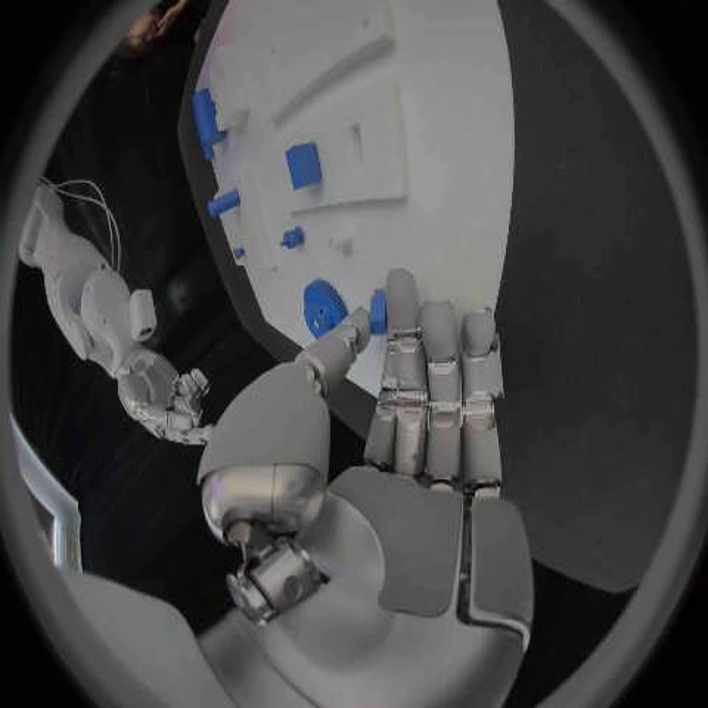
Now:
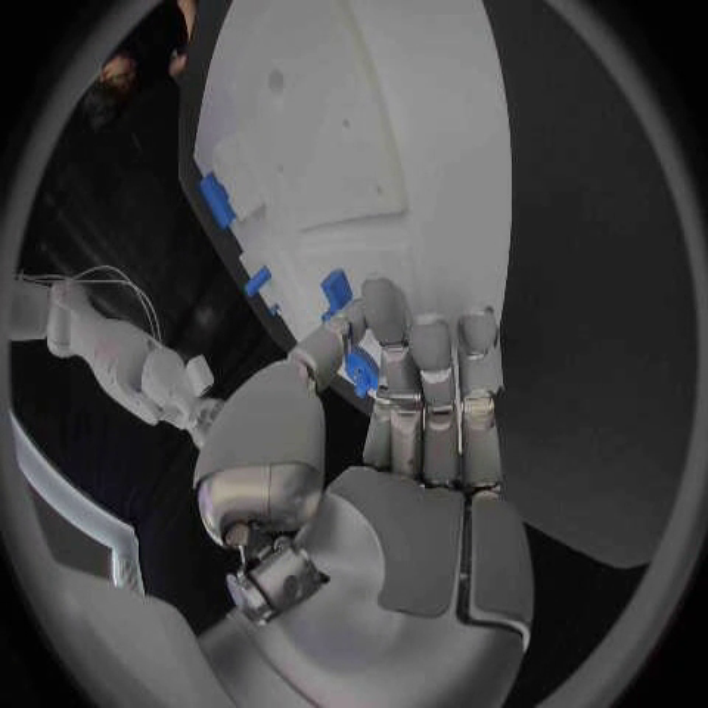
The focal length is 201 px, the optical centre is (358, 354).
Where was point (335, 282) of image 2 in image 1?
[302, 151]
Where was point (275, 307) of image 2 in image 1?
[239, 252]
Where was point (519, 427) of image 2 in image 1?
[532, 385]
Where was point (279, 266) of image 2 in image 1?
[250, 186]
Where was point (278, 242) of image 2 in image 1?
[253, 158]
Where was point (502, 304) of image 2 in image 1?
[510, 145]
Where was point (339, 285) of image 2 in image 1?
[307, 158]
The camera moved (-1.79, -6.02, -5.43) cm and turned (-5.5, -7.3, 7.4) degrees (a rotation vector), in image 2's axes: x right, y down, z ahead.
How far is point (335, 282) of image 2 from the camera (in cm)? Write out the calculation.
Match in image 1: (302, 151)
Lens distortion: too large to triangulate
Depth by eye ≈ 14.4 cm
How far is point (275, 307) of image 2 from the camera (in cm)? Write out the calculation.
Match in image 1: (239, 252)
Lens distortion: too large to triangulate
Depth by eye ≈ 30.8 cm
